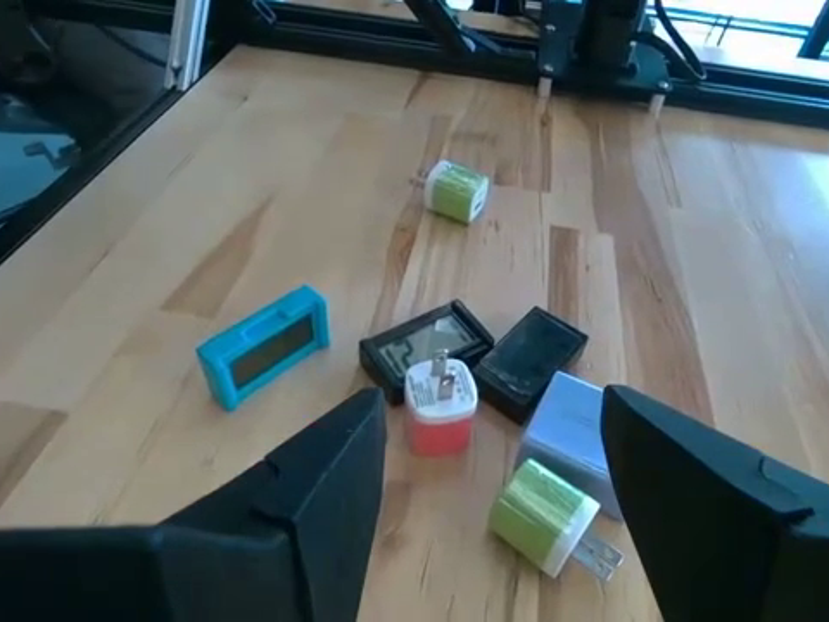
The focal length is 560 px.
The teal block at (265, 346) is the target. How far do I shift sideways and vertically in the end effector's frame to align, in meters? left 0.099m and down 0.053m
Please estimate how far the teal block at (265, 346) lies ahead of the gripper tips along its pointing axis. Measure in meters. 0.146m
